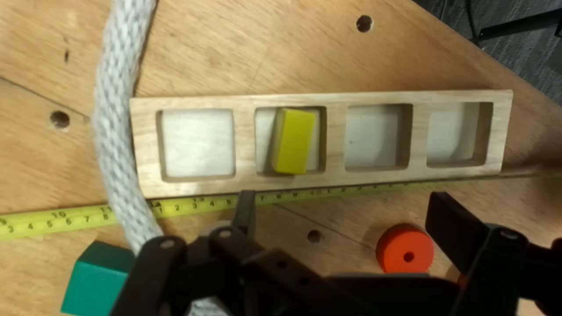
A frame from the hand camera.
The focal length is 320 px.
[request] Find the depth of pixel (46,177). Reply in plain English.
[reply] From the lens, pixel (46,177) is about 171 millimeters away.
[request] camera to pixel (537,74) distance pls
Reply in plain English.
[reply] Pixel (537,74) is at a depth of 1124 millimeters.
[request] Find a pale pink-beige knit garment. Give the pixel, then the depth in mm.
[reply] I'd need a view that shows the pale pink-beige knit garment, and this one doesn't.
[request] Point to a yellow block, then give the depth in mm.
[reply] (293,141), 167 millimeters
